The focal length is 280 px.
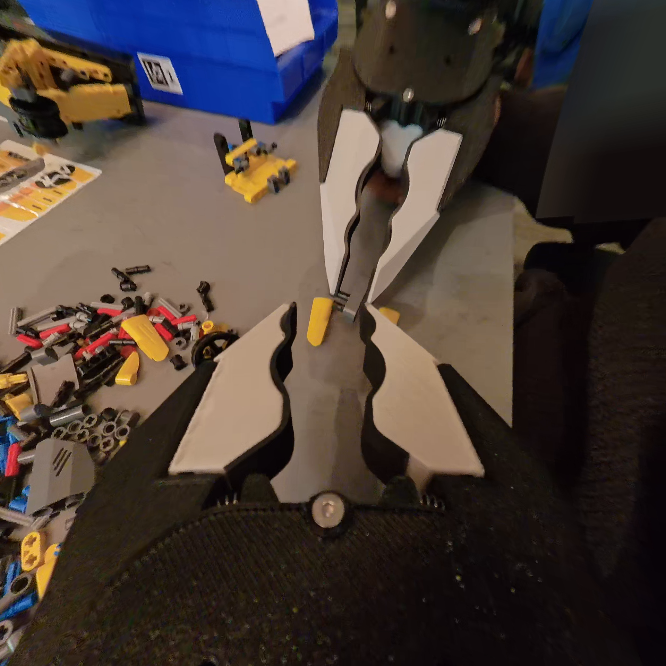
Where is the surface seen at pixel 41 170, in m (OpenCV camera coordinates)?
(-0.283, -0.157, 0.271)

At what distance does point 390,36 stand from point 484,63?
5.1 cm

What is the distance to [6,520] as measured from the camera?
13.6cm

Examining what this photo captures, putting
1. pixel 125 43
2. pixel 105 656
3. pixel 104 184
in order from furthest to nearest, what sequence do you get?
pixel 125 43 → pixel 104 184 → pixel 105 656

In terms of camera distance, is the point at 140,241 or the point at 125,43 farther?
the point at 125,43

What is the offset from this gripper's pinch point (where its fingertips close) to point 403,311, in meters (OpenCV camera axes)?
(0.052, -0.001, 0.052)

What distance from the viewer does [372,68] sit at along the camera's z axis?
0.15 metres

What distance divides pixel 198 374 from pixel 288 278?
14.0cm

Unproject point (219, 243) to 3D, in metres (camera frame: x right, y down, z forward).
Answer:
(-0.095, -0.075, 0.233)

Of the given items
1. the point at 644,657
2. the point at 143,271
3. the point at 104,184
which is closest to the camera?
the point at 644,657

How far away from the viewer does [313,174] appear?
0.926 feet

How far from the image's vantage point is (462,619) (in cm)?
4.0

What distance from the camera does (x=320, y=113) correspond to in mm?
158

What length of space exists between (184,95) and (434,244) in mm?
339

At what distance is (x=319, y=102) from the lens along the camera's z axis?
0.36 m

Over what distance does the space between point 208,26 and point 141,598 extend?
1.310 feet

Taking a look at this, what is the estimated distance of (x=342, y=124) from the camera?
6.17 inches

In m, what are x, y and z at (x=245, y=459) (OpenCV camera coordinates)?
(-0.020, 0.029, 0.064)

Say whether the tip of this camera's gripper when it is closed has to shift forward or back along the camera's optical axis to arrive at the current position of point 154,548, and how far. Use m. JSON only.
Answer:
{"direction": "back", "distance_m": 0.106}

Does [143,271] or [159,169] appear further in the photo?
[159,169]

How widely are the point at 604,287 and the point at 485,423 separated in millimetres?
179

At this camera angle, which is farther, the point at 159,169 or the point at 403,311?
the point at 159,169

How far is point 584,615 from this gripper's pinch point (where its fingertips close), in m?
0.13

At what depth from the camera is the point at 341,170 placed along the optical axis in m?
0.16

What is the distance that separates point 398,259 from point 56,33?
388 millimetres

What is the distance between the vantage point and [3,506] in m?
0.14

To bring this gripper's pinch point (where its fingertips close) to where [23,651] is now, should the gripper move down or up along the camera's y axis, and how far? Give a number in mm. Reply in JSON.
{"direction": "down", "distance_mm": 60}
